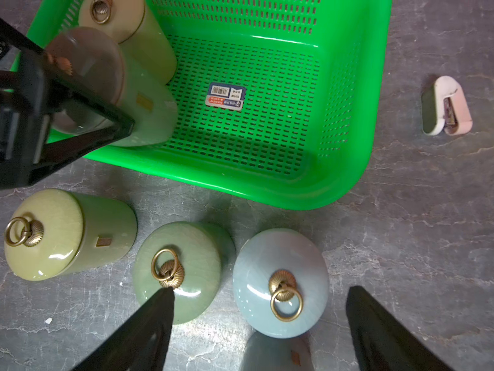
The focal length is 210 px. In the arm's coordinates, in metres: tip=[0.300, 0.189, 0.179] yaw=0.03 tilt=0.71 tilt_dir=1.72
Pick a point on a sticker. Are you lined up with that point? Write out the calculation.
Sticker: pixel (226, 95)
Spot straight below the gripper: (267, 273)
Offset right in the picture ≈ -0.064 m
Offset up in the picture ≈ 0.212 m
Picture right, in the arm's axes = (cos(yaw), sin(yaw)) = (cos(0.03), sin(0.03)) = (1.000, 0.030)
Picture up, in the arm's axes = (-sin(yaw), cos(yaw)) = (-0.030, 1.000)
Move = offset right * picture right + offset up * picture up = -0.064 * (1.000, 0.030) + 0.212 * (-0.030, 1.000) = (-0.070, 0.210) m
Target = tip + move = (0.300, 0.189) + (-0.070, 0.210) = (0.230, 0.399) m
Distance to move = sqrt((-0.070)^2 + 0.210^2) = 0.221 m
Lined up (within 0.02 m)? 0.221 >= 0.02, so no
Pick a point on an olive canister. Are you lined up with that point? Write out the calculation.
Olive canister: pixel (185, 255)
Spot straight below the gripper: (267, 273)
Offset right in the picture ≈ -0.071 m
Offset up in the picture ≈ 0.011 m
Picture right, in the arm's axes = (cos(yaw), sin(yaw)) = (cos(0.03), sin(0.03)) = (1.000, 0.030)
Picture up, in the arm's axes = (-sin(yaw), cos(yaw)) = (-0.030, 1.000)
Move = offset right * picture right + offset up * picture up = -0.071 * (1.000, 0.030) + 0.011 * (-0.030, 1.000) = (-0.071, 0.009) m
Target = tip + move = (0.300, 0.189) + (-0.071, 0.009) = (0.229, 0.198) m
Distance to move = sqrt((-0.071)^2 + 0.009^2) = 0.072 m
Lined up (within 0.02 m)? 0.072 >= 0.02, so no
